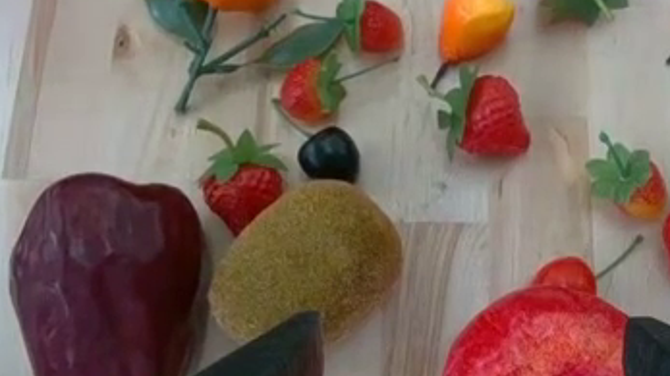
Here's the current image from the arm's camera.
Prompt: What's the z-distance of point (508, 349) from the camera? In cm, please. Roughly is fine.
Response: 18

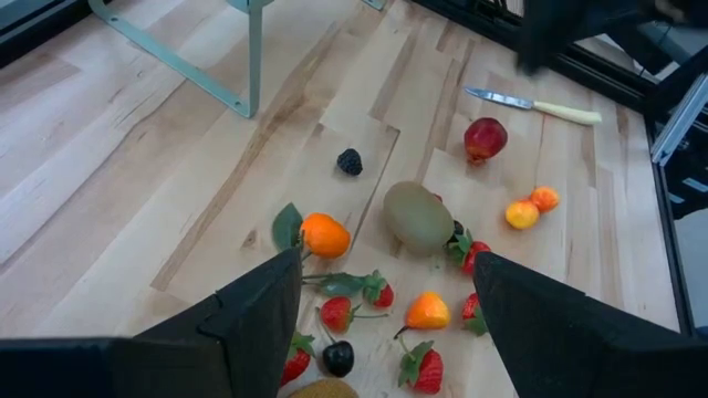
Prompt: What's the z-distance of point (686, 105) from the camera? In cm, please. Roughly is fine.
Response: 52

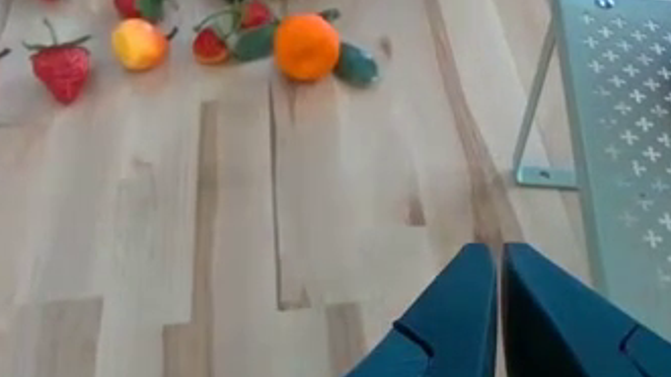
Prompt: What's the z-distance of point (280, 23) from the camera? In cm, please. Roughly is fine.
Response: 44

